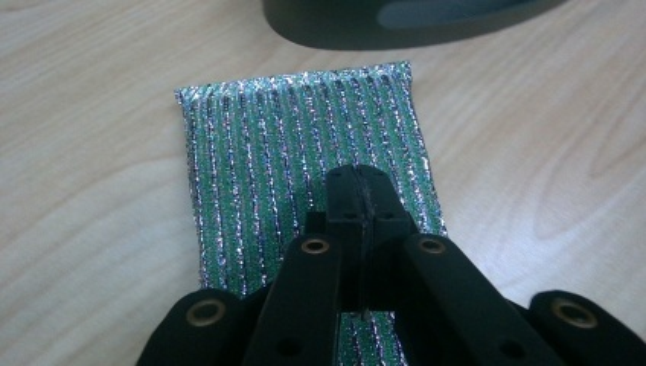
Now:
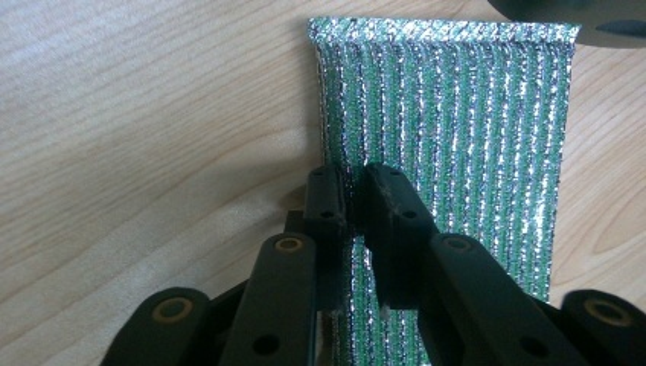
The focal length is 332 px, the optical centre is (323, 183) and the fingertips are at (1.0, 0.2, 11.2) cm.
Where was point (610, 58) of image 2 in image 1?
[443, 51]
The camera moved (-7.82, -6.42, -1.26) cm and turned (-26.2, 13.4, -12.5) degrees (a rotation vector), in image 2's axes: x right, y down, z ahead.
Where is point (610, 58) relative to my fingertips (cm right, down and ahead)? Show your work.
Same point in image 1: (443, 51)
Lens distortion: small
Without the rotation = (443, 51) rotated by (26.2, -13.4, 12.5) degrees = (435, -126)
Shift in y = -126 − 58 = -184 px
Pixels from centre = -126 − 183 = -309 px
Depth = (focal length × move down − pixels from centre × move ahead) / shift = (332 × (-6.42) − (-309) × (-1.26)) / (-184) = (-2131.44 − 389.34) / (-184) = -2520.78 / (-184) = 13.7 cm
Right of the camera ≈ 12.0 cm
Down from the camera ≈ -5.2 cm
From the fingertips = (right, down, depth) − fingertips = (12.0, -5.2, 13.7) − (1.0, 0.2, 11.2) = (11.0, -5.4, 2.5) cm
Would the fingertips close on that exact spot? no
